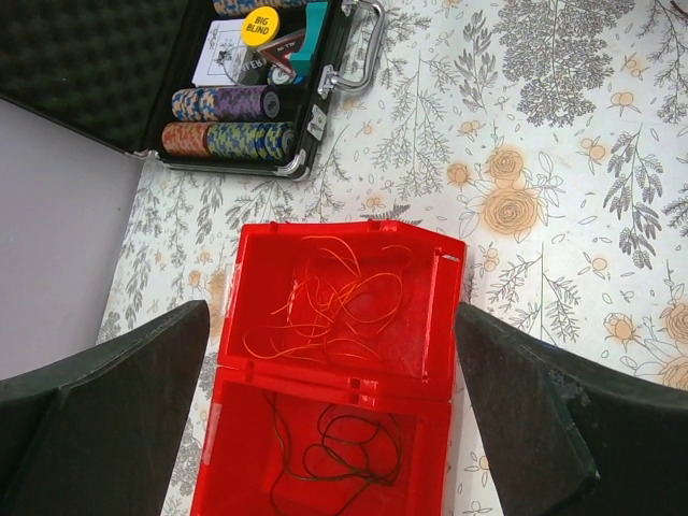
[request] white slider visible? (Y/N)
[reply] N
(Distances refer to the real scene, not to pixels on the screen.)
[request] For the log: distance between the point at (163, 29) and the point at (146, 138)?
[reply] approx. 0.138 metres
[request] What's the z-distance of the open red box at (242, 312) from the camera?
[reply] approx. 0.351 metres
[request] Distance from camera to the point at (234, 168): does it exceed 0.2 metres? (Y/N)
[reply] Y
